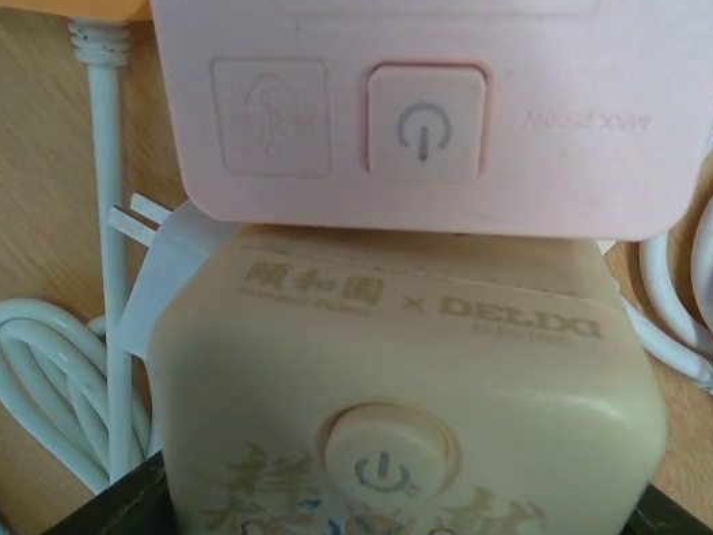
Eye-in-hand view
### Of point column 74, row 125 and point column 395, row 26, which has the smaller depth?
Looks like point column 395, row 26.

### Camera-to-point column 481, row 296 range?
It's about 5.9 cm away.

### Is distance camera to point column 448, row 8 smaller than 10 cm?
Yes.

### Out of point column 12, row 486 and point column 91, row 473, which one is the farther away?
I think point column 12, row 486.

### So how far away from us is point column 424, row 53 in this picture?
I'd say 5.2 cm.

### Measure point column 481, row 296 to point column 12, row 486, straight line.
It's about 27.4 cm.

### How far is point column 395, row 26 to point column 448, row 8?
About 0.5 cm, straight-line.

